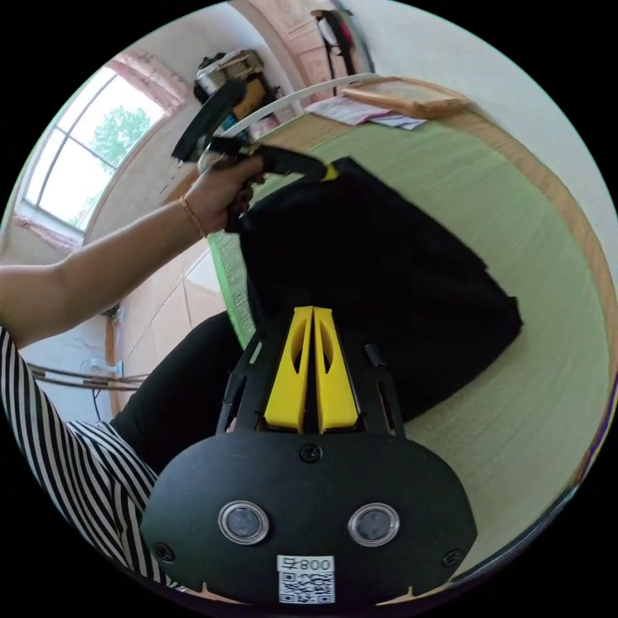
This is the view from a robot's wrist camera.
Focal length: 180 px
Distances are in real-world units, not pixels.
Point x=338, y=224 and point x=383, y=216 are 72 mm apart.
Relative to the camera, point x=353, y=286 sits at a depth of 243 mm.
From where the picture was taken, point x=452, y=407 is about 191 mm away.
